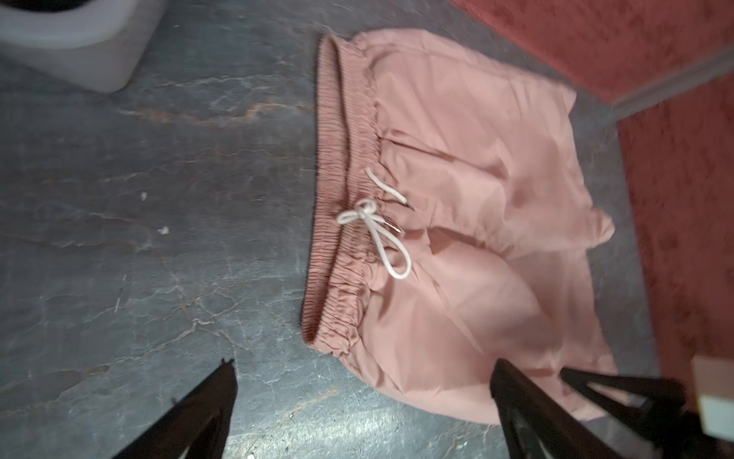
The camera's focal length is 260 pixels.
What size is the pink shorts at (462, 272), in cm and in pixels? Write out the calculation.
Real size ~ 46.9 cm
Edge pixels: (454, 416), (476, 52)
Size in the image = sqrt((476 - 454)**2 + (416 - 52)**2) = 365 px
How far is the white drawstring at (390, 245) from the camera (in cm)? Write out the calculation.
Real size ~ 7.5 cm
Edge pixels: (354, 209), (411, 266)
Size in the image = sqrt((411 - 354)**2 + (266 - 209)**2) = 81 px
Distance from the camera = focal length * real size / size in the image = 260 * 7.5 / 81 = 24.1 cm
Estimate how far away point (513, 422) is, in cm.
8.3
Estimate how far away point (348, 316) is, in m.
0.23
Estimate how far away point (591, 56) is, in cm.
55.0
